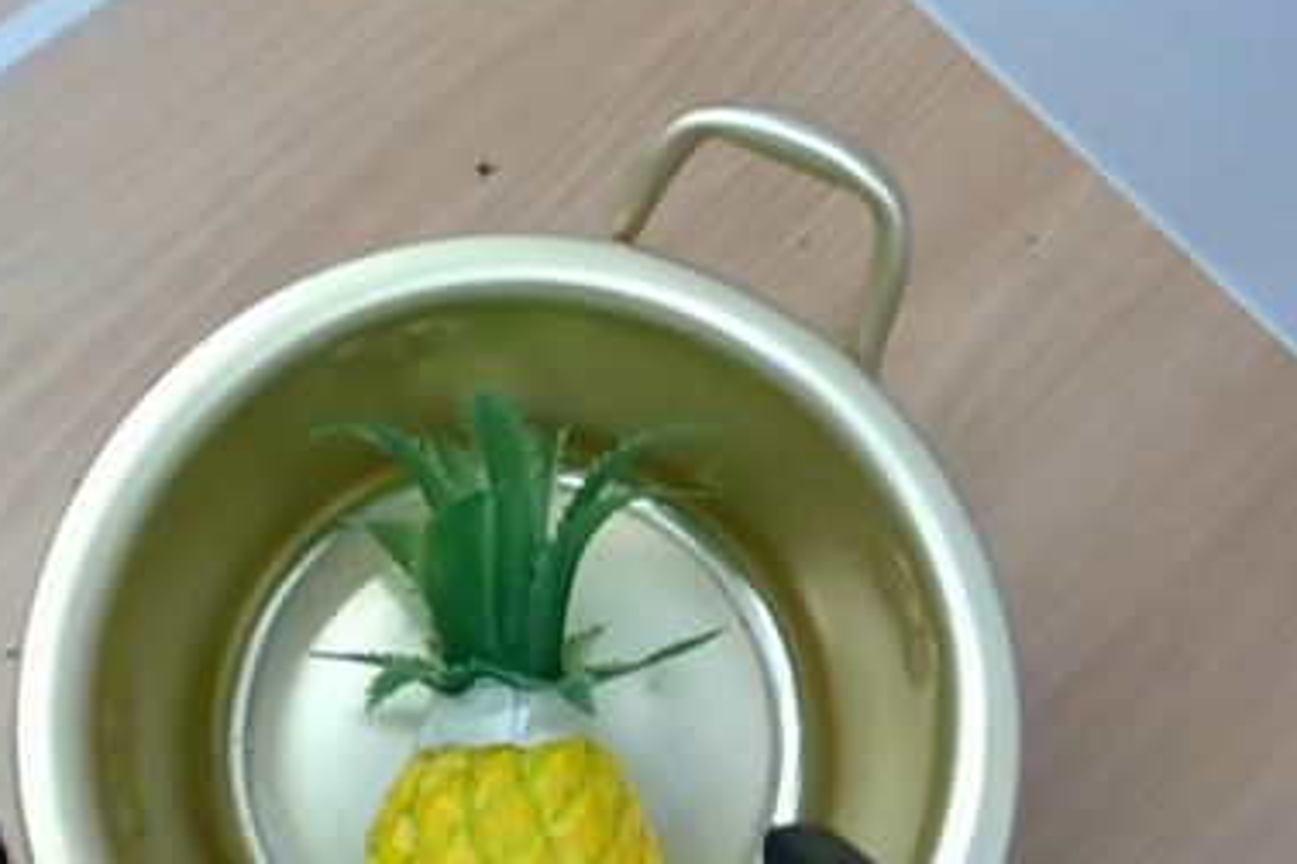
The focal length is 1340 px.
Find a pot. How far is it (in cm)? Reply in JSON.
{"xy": [204, 765], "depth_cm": 26.9}
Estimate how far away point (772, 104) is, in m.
0.33
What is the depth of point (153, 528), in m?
0.23
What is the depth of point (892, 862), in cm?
22.6
